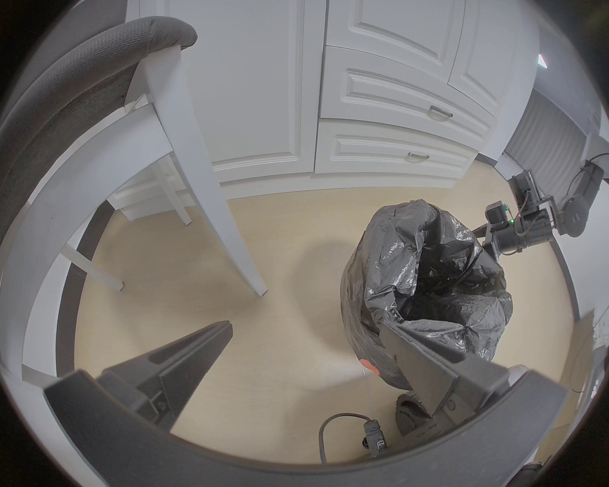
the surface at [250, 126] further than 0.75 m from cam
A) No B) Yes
A)
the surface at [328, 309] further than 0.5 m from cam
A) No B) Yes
A)
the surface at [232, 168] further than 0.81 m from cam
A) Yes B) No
B)
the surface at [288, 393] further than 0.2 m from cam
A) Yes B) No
A)
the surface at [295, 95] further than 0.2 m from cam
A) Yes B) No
A)
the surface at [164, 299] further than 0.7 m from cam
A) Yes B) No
B)
